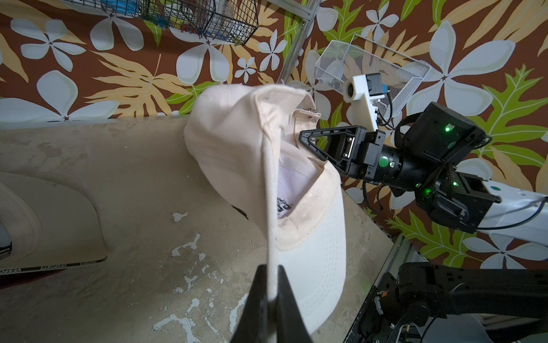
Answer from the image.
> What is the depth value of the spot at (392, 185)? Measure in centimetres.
30.0 cm
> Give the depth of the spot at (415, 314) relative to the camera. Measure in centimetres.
36.3 cm
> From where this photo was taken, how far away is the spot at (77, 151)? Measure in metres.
0.424 m
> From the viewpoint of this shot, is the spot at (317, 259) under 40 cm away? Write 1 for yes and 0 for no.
1
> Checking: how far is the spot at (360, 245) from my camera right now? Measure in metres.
0.571 m
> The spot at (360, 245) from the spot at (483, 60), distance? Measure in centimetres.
52.7 cm
